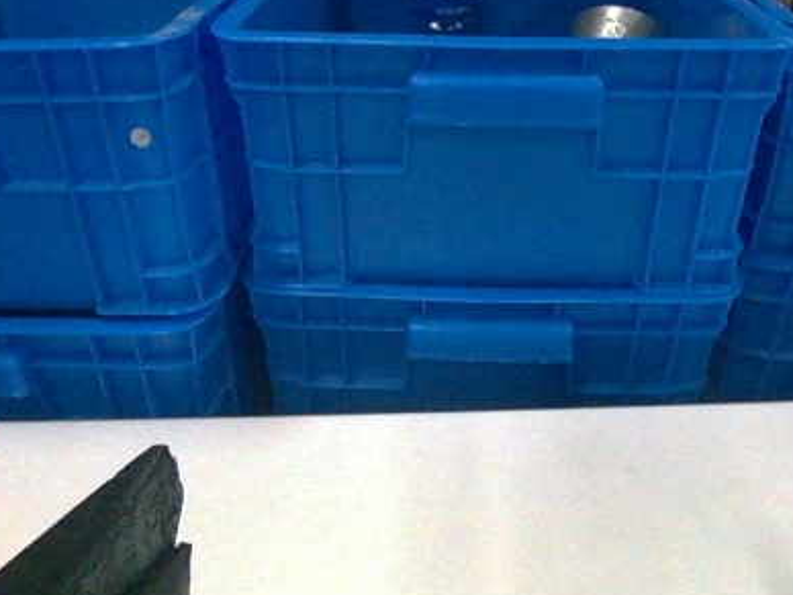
<question>How far apart are the jaw tips and the blue box at (511, 156), in inches?</question>
<answer>About 14.7 inches</answer>
